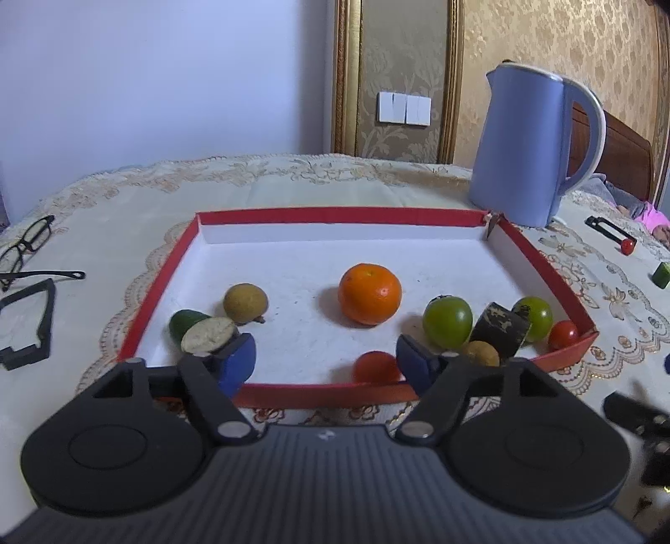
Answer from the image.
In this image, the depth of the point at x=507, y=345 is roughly 16.4 cm.
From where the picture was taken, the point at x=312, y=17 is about 68.2 cm away.
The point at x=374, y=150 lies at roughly 85.7 cm from the camera.
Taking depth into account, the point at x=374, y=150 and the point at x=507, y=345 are 79.2 cm apart.
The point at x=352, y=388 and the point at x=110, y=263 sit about 27.4 cm from each other.
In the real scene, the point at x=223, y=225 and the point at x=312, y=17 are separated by 77.4 cm, point to point.
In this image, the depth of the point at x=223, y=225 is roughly 28.9 cm.
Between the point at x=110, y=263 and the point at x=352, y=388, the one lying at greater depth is the point at x=110, y=263.
